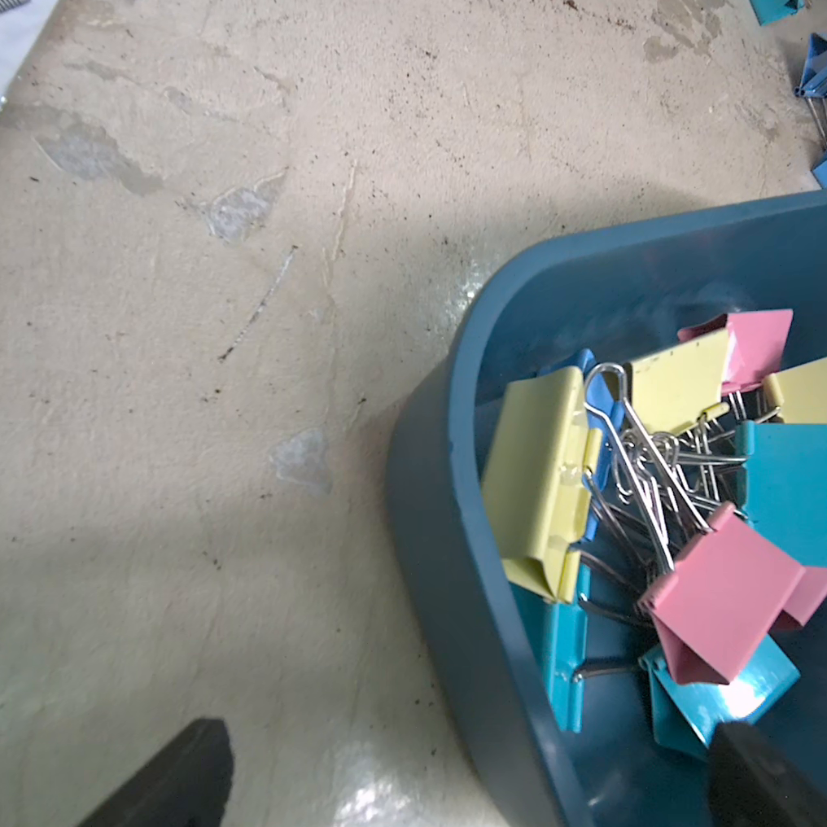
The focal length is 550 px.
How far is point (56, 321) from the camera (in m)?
0.12
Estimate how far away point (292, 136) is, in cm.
16.4
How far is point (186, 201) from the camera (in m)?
0.14
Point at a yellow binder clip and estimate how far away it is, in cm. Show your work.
Pixel: (546, 445)
Endpoints: (520, 586), (557, 371)
Size in pixels = √((557 - 520)² + (586 - 371)²) = 218 px
Actual size ≈ 5.3 cm
Depth = focal length × actual size / size in pixels = 550 × 5.3 / 218 = 13.4 cm
